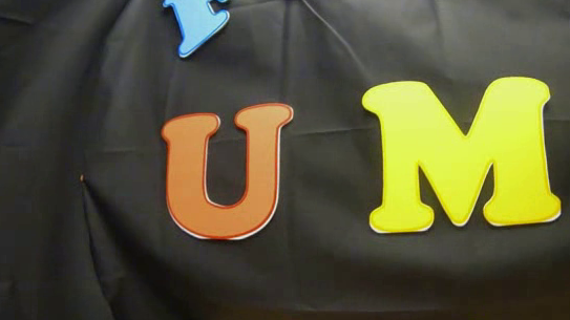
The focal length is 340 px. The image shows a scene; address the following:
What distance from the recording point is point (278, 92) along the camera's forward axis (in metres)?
0.669

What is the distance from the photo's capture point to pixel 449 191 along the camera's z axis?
508mm

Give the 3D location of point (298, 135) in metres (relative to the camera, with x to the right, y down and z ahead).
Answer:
(0.024, -0.052, 0.636)

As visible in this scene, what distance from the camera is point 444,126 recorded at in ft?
1.732

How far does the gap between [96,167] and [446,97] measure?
0.827 m

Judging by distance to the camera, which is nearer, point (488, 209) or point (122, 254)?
point (488, 209)

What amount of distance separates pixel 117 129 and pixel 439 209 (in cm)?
77.5

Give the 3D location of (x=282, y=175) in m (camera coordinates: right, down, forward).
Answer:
(-0.005, 0.033, 0.635)

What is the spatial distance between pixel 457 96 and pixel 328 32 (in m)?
0.302

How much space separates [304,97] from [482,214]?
0.411 metres

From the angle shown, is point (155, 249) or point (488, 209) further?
point (155, 249)

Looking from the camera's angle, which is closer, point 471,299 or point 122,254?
point 471,299

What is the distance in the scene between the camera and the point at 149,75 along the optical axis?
81.3cm

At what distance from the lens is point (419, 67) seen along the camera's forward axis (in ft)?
1.862

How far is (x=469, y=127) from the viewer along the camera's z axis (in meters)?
0.514

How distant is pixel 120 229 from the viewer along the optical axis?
75.5 centimetres

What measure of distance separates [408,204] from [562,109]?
1.162ft

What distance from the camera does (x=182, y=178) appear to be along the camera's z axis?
0.722 meters

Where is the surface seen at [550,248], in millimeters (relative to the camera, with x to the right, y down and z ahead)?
(438, 162, 413)

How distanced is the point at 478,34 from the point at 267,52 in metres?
0.432

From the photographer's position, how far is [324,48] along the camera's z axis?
64.7 cm
